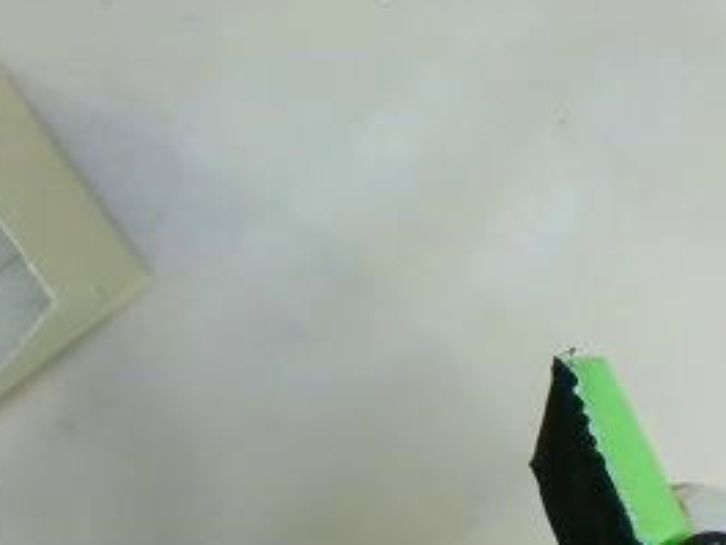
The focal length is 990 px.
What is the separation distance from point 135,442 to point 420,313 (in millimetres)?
87

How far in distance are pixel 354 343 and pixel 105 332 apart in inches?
2.75

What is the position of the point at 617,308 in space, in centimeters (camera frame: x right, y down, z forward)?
(7.1, 1.1, 27.1)

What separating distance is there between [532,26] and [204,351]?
0.13 m

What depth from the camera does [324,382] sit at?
0.894 ft

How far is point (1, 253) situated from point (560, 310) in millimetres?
159

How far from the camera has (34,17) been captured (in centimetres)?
27.3

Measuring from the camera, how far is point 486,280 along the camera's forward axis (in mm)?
272

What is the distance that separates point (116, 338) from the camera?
0.27 meters

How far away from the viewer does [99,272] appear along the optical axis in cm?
23.2

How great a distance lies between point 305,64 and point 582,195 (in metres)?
0.09

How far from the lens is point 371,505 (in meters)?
0.27

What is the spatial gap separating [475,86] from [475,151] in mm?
18

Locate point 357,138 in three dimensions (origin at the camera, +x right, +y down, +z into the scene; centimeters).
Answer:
(-0.1, -3.7, 27.2)

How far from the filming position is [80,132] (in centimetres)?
27.3

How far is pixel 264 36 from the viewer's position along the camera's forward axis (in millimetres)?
273

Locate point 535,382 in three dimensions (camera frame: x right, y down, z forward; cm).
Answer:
(4.8, 3.1, 27.2)

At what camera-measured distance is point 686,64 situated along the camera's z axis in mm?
271
